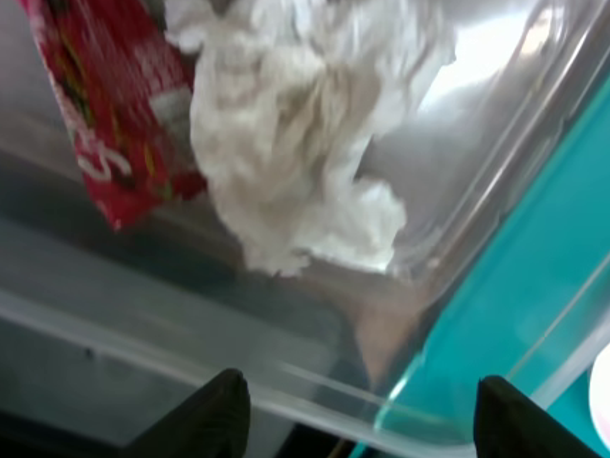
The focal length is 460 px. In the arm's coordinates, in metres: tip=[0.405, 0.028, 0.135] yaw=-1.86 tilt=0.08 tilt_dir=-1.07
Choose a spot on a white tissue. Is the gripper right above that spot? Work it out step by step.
White tissue: pixel (299, 130)
Where the gripper would land: (349, 222)
Offset right in the image ~ -0.018 m
Offset up in the image ~ 0.035 m
Image right, in the arm's axes = (cos(yaw), sin(yaw)) = (cos(-1.86), sin(-1.86)) = (-0.285, -0.958)
Image up, in the arm's axes = (-sin(yaw), cos(yaw)) = (0.958, -0.285)
Move = offset right * image right + offset up * image up = -0.018 * (-0.285, -0.958) + 0.035 * (0.958, -0.285) = (0.039, 0.007) m
Target = tip + move = (0.405, 0.028) + (0.039, 0.007) = (0.444, 0.035) m
Length of the move = sqrt(0.039**2 + 0.007**2) = 0.040 m
Lined up (within 0.02 m)? 0.040 >= 0.02, so no
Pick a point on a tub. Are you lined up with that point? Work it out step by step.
Tub: pixel (505, 88)
Where the gripper would land: (349, 222)
Offset right in the image ~ 0.071 m
Offset up in the image ~ 0.046 m
Image right, in the arm's axes = (cos(yaw), sin(yaw)) = (cos(-1.86), sin(-1.86)) = (-0.285, -0.958)
Image up, in the arm's axes = (-sin(yaw), cos(yaw)) = (0.958, -0.285)
Move = offset right * image right + offset up * image up = 0.071 * (-0.285, -0.958) + 0.046 * (0.958, -0.285) = (0.024, -0.081) m
Target = tip + move = (0.405, 0.028) + (0.024, -0.081) = (0.429, -0.053) m
Length of the move = sqrt(0.024**2 + (-0.081)**2) = 0.084 m
Lined up (within 0.02 m)? 0.084 >= 0.02, so no
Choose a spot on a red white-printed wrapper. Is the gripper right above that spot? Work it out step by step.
Red white-printed wrapper: pixel (107, 88)
Where the gripper would land: (349, 222)
Offset right in the image ~ -0.087 m
Offset up in the image ~ 0.050 m
Image right, in the arm's axes = (cos(yaw), sin(yaw)) = (cos(-1.86), sin(-1.86)) = (-0.285, -0.958)
Image up, in the arm's axes = (-sin(yaw), cos(yaw)) = (0.958, -0.285)
Move = offset right * image right + offset up * image up = -0.087 * (-0.285, -0.958) + 0.050 * (0.958, -0.285) = (0.073, 0.069) m
Target = tip + move = (0.405, 0.028) + (0.073, 0.069) = (0.478, 0.097) m
Length of the move = sqrt(0.073**2 + 0.069**2) = 0.100 m
Lined up (within 0.02 m)? 0.100 >= 0.02, so no
